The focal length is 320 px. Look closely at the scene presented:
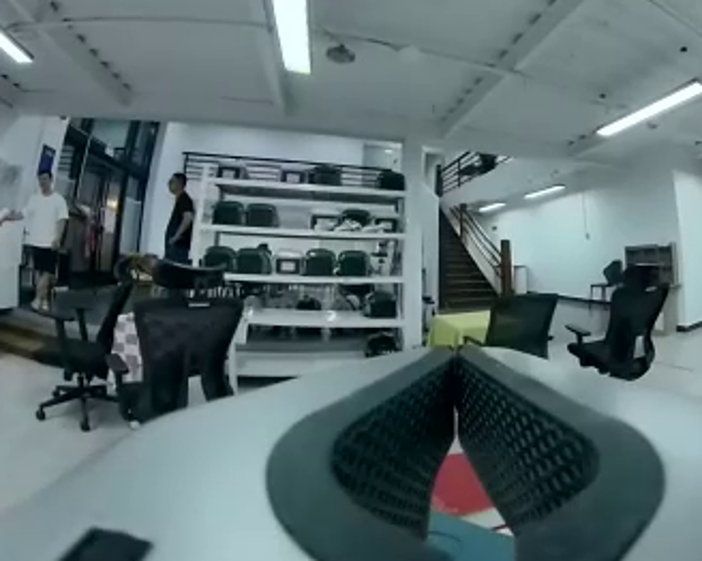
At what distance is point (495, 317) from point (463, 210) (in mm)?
3955

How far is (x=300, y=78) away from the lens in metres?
2.793

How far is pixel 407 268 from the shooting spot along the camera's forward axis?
3.416 meters

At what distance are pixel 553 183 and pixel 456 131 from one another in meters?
2.423

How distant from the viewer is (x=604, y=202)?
13.562ft

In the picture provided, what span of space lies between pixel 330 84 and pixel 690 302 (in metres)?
5.562

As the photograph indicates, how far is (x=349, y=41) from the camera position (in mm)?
2123

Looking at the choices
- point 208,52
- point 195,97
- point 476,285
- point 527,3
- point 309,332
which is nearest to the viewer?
point 527,3

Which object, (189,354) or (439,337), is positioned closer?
(189,354)

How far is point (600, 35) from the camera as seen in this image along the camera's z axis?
4.721 ft

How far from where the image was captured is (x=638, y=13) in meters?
1.093

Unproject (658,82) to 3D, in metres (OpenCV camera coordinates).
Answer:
(2.870, -1.763, 1.756)

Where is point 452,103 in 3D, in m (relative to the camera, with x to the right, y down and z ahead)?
(1.027, -1.878, 2.986)

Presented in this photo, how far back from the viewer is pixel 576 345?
6.843ft

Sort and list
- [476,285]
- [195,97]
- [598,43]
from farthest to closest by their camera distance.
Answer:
[476,285], [195,97], [598,43]

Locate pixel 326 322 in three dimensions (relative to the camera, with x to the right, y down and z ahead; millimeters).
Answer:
(-227, 382, 3132)

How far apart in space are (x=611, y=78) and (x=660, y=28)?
2.611ft

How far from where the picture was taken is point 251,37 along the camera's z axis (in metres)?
2.177

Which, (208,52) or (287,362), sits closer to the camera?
(208,52)

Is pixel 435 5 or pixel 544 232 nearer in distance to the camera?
pixel 435 5

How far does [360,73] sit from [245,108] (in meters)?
1.482

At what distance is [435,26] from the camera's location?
181.7cm

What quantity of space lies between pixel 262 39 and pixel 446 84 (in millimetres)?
1724
